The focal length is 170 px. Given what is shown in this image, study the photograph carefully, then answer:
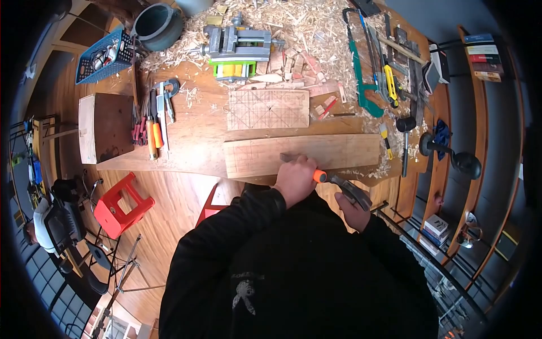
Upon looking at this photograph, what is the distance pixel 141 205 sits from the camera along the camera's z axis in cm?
110.9

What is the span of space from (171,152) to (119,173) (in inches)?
54.79

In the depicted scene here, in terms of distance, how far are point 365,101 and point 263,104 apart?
351mm

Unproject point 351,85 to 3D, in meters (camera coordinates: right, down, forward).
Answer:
(0.264, -0.270, 0.493)

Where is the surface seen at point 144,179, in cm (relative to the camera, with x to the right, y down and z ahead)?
(-113.6, 11.0, 123.7)

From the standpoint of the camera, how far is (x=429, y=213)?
3.338 ft

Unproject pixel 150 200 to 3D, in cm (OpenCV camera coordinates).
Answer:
(-109.4, 29.8, 125.3)

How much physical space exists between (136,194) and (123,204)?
444 mm

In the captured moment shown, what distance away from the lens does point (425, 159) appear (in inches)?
24.32

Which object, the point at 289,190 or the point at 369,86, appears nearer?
the point at 289,190

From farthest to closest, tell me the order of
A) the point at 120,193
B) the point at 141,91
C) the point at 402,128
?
the point at 120,193 → the point at 402,128 → the point at 141,91

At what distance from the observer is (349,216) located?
332mm

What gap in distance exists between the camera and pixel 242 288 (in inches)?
6.94

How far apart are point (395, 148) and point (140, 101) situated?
0.98 metres

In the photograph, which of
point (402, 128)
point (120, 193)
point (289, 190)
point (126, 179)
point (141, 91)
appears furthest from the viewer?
point (120, 193)

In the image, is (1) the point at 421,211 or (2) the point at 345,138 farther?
(1) the point at 421,211

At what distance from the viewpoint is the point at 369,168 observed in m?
0.60

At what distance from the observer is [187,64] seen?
1.439ft

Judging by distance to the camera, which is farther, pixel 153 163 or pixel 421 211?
pixel 421 211

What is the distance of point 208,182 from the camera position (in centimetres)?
127.4

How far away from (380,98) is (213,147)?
0.62 meters

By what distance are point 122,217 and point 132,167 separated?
0.81m

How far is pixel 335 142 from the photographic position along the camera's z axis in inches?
21.36
